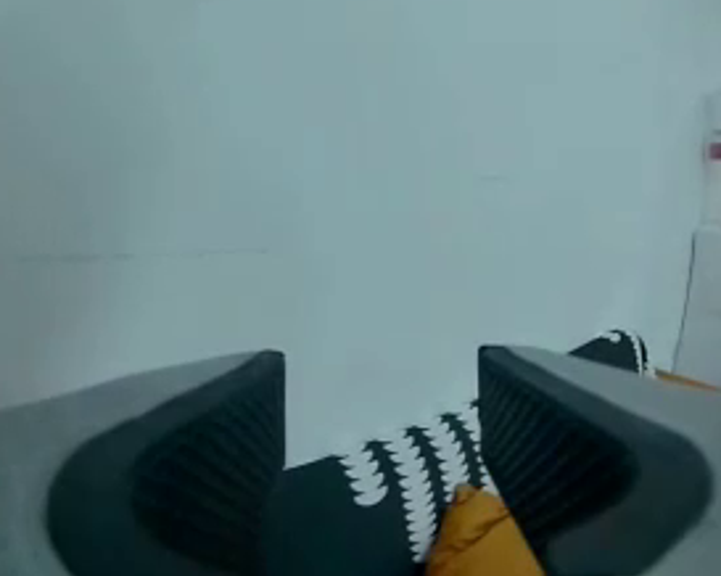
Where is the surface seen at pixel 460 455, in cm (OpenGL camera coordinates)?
(14.4, -25.6, -60.1)

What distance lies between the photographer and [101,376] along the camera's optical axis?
0.392 metres

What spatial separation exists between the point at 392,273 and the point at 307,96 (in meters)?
0.247

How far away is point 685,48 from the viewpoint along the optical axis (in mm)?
843

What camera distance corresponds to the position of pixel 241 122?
0.376 metres

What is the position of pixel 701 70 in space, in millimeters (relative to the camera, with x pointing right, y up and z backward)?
(1165, 653, -933)

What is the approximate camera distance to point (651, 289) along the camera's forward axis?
0.987 metres

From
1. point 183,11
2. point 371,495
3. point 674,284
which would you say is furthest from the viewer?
point 674,284

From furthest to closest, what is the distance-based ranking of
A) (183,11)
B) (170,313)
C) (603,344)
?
(603,344) → (170,313) → (183,11)

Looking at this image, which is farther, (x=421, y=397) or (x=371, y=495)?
(x=421, y=397)

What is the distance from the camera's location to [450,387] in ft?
2.105

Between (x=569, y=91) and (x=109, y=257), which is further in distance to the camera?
(x=569, y=91)

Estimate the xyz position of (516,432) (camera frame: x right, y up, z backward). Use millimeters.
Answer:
(33, -33, -87)

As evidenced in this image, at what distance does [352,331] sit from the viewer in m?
0.519

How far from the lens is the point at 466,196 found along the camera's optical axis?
1.797ft

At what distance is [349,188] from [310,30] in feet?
0.622

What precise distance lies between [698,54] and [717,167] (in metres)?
0.400

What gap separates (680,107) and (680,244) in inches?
17.09

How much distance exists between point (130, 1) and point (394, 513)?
0.675 metres

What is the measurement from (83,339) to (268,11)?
15.25 inches

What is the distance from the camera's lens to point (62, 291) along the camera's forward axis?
34.9 cm

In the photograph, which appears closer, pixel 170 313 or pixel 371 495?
pixel 170 313

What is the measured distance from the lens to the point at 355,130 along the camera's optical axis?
17.21 inches
